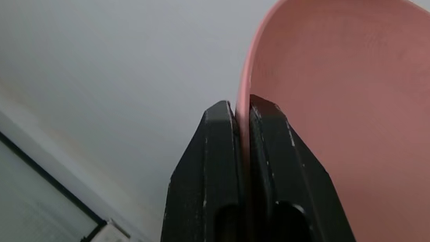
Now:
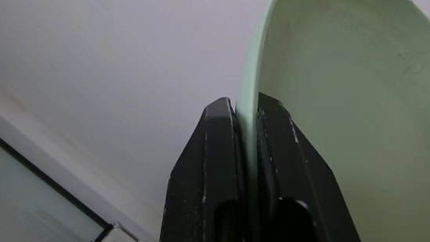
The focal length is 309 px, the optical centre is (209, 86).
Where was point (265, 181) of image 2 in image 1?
on the gripper
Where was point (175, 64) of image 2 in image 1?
[165, 70]
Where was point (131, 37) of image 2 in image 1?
[123, 41]
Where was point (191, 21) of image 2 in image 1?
[181, 29]
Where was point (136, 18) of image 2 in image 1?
[128, 23]
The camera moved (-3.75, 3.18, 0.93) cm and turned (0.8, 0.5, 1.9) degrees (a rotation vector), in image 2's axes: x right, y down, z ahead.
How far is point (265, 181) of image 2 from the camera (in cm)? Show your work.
Match in image 1: it moves with the camera, so can't triangulate
Depth ≈ 6.4 cm
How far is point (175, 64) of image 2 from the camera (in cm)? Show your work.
Match in image 1: (165, 70)
Lens distortion: small
Corrected for the turn = (165, 70) rotated by (-0.8, -0.5, -1.9) degrees = (162, 76)
Parallax in x = 162 - 175 = -13 px
Pixels from centre = 162 - 209 = -47 px
Depth = (focal length × move right - pixels from centre × move ahead) / parallax = (309 × (-3.75) - (-47) × 0.93) / (-13) = (-1158.75 - (-43.71)) / (-13) = -1115.04 / (-13) = 85.8 cm
